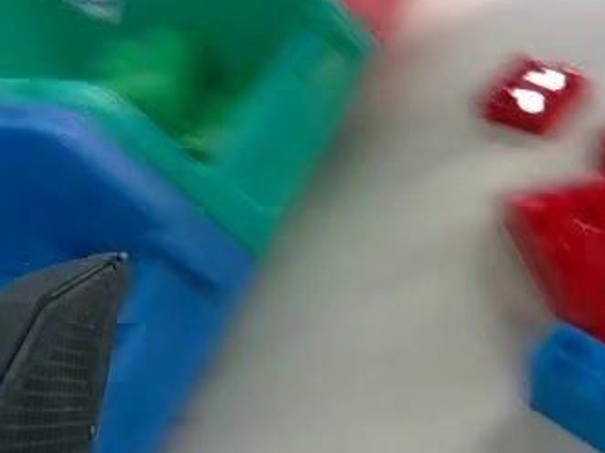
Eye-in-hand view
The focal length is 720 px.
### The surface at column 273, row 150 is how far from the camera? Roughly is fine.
9 inches.

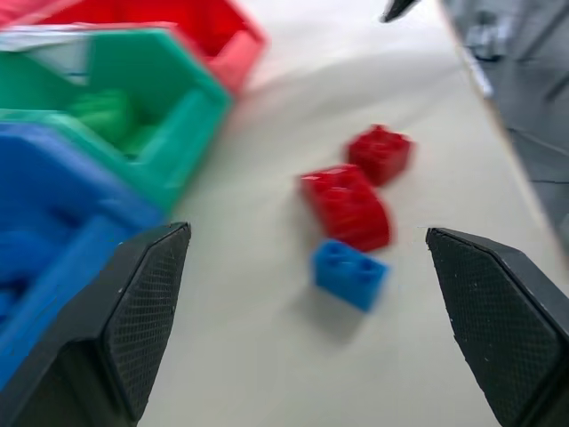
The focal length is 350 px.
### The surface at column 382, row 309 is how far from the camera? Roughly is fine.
6 inches.

